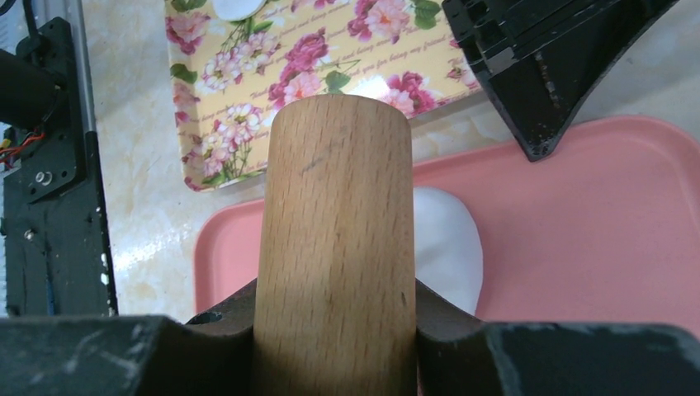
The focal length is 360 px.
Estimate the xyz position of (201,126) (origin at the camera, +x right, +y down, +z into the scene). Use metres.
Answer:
(-0.123, -0.061, 0.294)

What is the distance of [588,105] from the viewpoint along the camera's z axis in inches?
8.10

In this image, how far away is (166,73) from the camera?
1.062 ft

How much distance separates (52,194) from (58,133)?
0.195 feet

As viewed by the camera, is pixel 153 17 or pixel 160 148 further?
pixel 153 17

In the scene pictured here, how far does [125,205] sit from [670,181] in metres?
0.384

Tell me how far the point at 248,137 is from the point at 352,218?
222 mm

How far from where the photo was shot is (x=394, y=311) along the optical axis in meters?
0.074

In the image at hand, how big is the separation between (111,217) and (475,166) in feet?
0.996

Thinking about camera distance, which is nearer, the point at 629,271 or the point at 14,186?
the point at 629,271

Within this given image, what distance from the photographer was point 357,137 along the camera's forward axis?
0.080 meters

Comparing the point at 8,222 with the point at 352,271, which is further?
the point at 8,222

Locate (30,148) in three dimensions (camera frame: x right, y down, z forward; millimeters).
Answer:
(-316, -51, 348)

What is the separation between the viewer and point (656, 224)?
0.182m

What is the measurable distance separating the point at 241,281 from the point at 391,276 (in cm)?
20.3

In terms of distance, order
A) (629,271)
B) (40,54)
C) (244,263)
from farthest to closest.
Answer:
(40,54) → (244,263) → (629,271)

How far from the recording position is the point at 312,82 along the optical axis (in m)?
0.265

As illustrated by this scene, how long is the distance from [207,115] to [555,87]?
0.250 meters

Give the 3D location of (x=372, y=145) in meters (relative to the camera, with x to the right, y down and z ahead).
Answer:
(0.005, -0.012, 0.081)

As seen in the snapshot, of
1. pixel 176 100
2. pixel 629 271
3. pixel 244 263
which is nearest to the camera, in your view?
pixel 629 271

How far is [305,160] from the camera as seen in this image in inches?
3.13

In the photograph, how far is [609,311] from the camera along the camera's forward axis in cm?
18.2

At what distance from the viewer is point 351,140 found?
0.080 m
